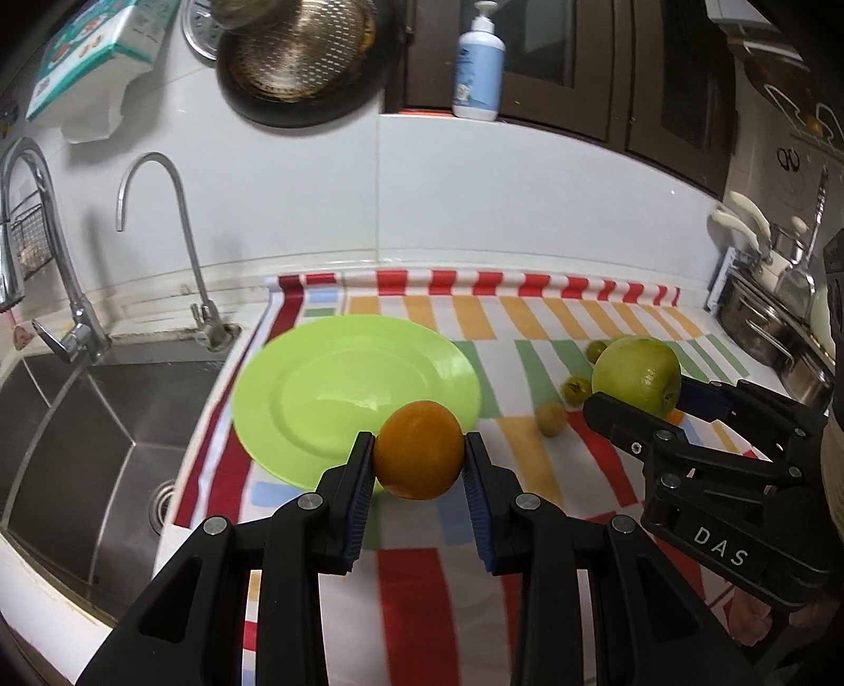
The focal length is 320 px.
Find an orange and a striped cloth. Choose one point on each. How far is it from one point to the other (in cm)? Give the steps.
Orange: at (420, 450), depth ≈ 10.1 cm
Striped cloth: at (422, 591), depth ≈ 16.4 cm
Offset across the image ≈ 11.5 cm
Depth offset = 16.4 - 10.1 = 6.3 cm
Total distance = sqrt(offset across the image^2 + depth offset^2) = sqrt(11.5^2 + 6.3^2) = 13.1 cm
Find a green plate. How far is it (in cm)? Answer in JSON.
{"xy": [317, 391], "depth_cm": 28.8}
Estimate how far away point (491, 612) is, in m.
0.15
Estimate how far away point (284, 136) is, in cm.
30.5
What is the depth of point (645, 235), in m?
0.43
